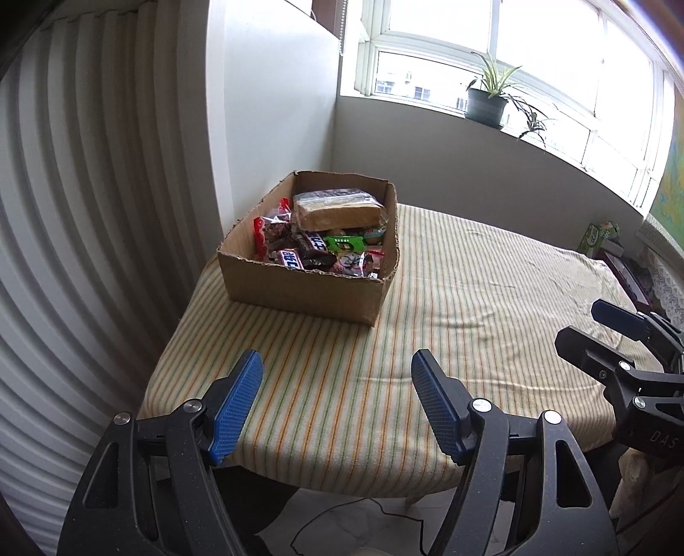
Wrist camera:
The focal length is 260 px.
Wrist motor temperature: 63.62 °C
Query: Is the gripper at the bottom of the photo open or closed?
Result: It is open.
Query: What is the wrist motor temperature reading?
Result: The wrist motor temperature is 63.62 °C.
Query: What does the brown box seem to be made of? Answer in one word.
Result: Cardboard
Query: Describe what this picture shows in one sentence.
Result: A brown box filled with packaged snacks sits on a striped cloth in a room with large windows, with black robot gripper parts in the foreground.
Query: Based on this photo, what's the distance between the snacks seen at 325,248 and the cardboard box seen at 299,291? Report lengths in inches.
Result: 3.4 inches
